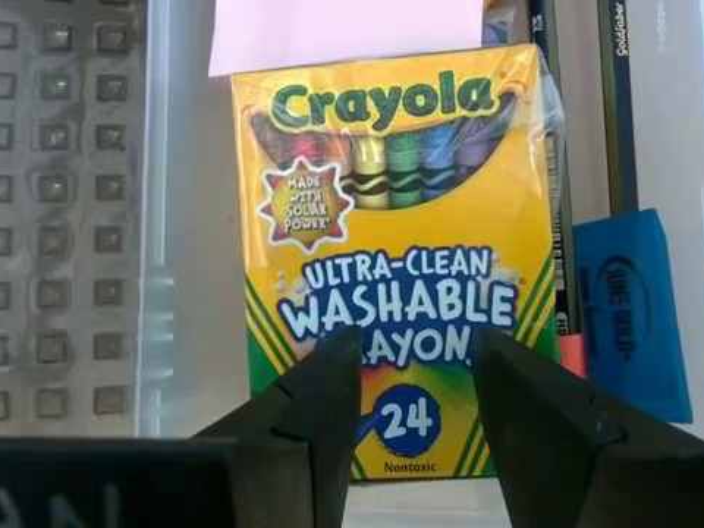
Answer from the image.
Let me know the depth of point x=411, y=409. Report lengths in centimetres. Number only. Answer: 9.6
Could you work out the distance between point x=668, y=430 and point x=429, y=248, in centimetres? Number only. Answer: 5.3
Which is more close to camera, point x=429, y=248 or point x=583, y=63? Answer: point x=429, y=248
Quick one: depth of point x=365, y=283, in centimetres? Number only. Answer: 10.0
